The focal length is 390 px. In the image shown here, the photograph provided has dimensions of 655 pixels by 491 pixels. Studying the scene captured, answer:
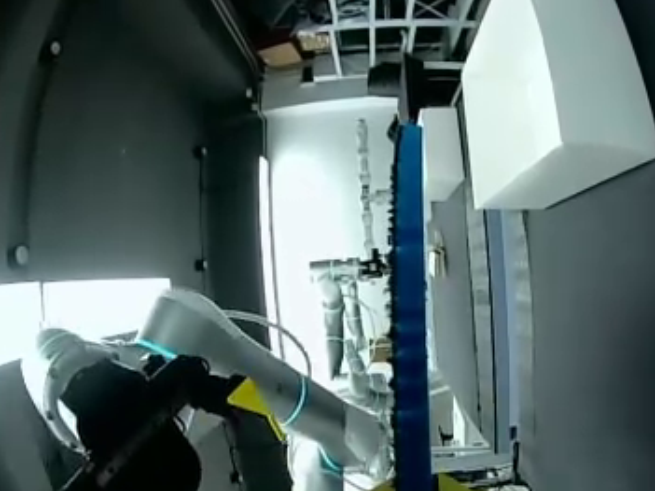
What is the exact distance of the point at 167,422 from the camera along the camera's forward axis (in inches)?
9.00

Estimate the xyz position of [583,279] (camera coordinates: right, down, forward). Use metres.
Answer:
(0.408, 0.039, 0.535)

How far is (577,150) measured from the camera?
1.143ft

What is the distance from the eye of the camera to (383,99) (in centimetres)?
472.0

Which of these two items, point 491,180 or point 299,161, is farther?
point 299,161

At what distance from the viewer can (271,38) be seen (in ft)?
14.156

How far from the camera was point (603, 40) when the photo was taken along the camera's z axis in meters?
0.344

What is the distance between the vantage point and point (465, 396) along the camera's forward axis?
1.553 m

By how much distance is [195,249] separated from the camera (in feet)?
15.587

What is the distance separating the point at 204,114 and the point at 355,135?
2107mm

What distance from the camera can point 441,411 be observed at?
4.076m

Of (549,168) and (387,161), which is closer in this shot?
(549,168)

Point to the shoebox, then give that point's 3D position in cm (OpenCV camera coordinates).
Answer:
(553, 79), at (22.0, -19.1, 34.1)

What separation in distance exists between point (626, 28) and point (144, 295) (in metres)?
2.410

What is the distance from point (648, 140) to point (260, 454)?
5461mm

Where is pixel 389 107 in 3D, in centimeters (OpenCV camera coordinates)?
(68.1, -175.6, 469.3)

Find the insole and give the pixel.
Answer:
[407, 434]

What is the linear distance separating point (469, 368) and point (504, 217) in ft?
2.553

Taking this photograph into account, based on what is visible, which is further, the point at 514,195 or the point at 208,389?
the point at 514,195
